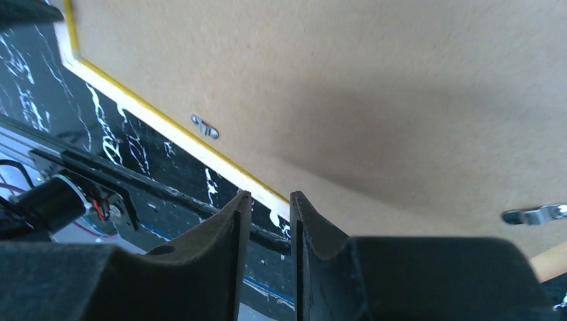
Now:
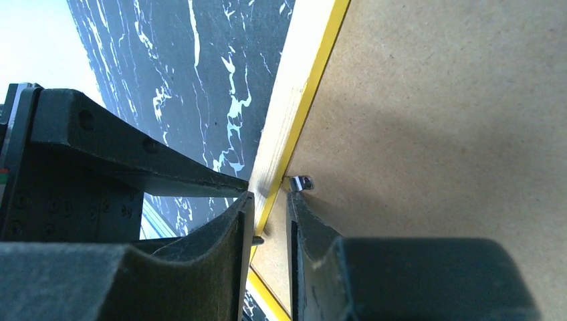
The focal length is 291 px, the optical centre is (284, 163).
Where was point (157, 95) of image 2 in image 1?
out of view
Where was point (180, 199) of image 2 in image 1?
[12, 61]
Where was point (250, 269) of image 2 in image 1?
[83, 55]
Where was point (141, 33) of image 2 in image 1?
out of view
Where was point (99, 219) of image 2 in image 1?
out of view
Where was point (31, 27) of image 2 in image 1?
out of view
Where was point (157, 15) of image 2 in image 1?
out of view
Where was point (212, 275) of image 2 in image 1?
on the gripper
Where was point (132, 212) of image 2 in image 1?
out of view
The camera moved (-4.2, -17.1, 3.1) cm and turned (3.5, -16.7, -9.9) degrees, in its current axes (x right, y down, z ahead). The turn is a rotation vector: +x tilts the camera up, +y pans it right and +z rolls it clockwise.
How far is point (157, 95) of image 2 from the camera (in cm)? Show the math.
Match in image 1: out of view, so can't triangulate
Depth by eye ≈ 27.5 cm
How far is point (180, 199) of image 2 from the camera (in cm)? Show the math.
Match in image 1: (12, 61)
Lens distortion: small
With the camera's turn undone = (12, 61) rotated by (-3.5, 16.7, 9.9) degrees = (158, 67)
Parallax in y = 67 - 199 = -132 px
Pixels from centre = 67 - 163 = -96 px
Depth = (focal length * move down - pixels from centre * move ahead) / parallax = (291 * (-17.1) - (-96) * 3.1) / (-132) = (-4976.1 - (-297.6)) / (-132) = -4678.5 / (-132) = 35.4 cm
